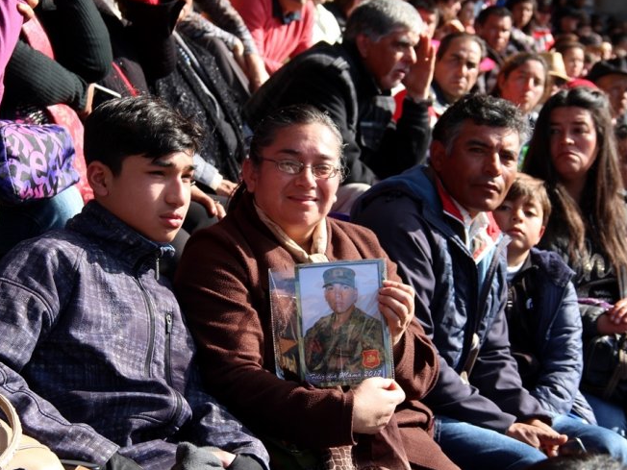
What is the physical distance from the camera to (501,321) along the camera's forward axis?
427 centimetres

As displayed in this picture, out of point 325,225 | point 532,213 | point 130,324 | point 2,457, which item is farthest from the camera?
point 532,213

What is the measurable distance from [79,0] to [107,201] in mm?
1422

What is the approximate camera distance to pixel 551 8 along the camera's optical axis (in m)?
16.7

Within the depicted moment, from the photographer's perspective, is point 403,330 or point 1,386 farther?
point 403,330

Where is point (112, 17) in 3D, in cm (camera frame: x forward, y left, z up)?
(478, 95, 103)

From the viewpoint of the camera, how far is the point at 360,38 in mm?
5482

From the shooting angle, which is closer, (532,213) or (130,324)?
(130,324)

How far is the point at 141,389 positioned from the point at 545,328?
2356mm

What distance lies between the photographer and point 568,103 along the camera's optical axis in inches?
217

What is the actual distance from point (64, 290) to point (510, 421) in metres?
1.94

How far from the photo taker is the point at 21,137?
3.31m

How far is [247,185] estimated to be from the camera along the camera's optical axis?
11.3 ft

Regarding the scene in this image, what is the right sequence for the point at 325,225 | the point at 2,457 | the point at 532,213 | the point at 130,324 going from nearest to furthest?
1. the point at 2,457
2. the point at 130,324
3. the point at 325,225
4. the point at 532,213

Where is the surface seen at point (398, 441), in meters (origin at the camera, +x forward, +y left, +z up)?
(3.13, -0.26, -0.64)

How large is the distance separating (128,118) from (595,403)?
2816 mm

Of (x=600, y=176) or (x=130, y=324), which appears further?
(x=600, y=176)

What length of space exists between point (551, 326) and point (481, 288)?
0.71 meters

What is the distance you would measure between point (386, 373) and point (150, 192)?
2.89ft

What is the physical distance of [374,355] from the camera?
2992mm

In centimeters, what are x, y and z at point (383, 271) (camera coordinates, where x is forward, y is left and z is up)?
(296, -20, -11)

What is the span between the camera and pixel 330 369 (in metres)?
2.97

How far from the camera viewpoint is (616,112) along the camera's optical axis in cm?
957
